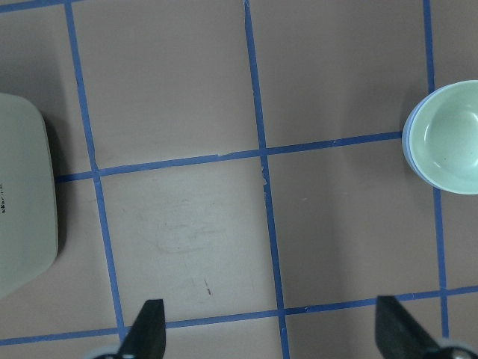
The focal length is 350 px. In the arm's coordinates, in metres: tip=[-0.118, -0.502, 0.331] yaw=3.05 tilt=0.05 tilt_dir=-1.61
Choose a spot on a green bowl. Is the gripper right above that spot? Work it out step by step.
Green bowl: at (449, 134)
Spot straight below the gripper: (252, 206)
Gap right in the image: about 0.277 m
Gap up in the image: about 0.096 m
Image right, in the arm's axes = (cos(yaw), sin(yaw)) = (cos(3.05), sin(3.05)) = (-0.996, 0.091)
Image up, in the arm's axes = (-sin(yaw), cos(yaw)) = (-0.091, -0.996)
Move = gap right * image right + gap up * image up = 0.277 * (-0.996, 0.091) + 0.096 * (-0.091, -0.996) = (-0.285, -0.070) m
Target = tip + move = (-0.118, -0.502) + (-0.285, -0.070) = (-0.403, -0.572) m
Length of the move = sqrt((-0.285)^2 + (-0.070)^2) = 0.293 m
Lined up (within 0.02 m)? 0.293 >= 0.02, so no
